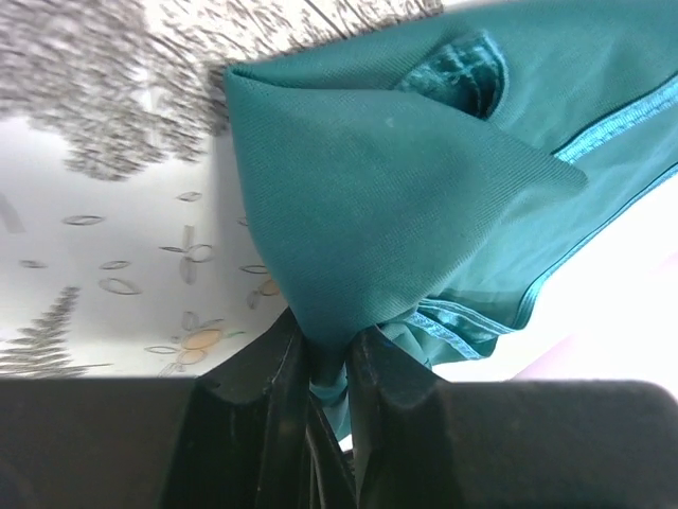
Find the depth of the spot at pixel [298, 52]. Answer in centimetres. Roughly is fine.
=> 8 cm.
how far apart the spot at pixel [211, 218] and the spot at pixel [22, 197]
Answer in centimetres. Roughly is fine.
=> It's about 4 cm.
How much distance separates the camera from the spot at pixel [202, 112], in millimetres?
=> Estimated at 79 mm.
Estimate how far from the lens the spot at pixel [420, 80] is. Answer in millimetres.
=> It's 93 mm away.
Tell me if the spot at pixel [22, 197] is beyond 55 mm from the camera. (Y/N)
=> Y
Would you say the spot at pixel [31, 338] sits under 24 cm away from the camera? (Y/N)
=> Y
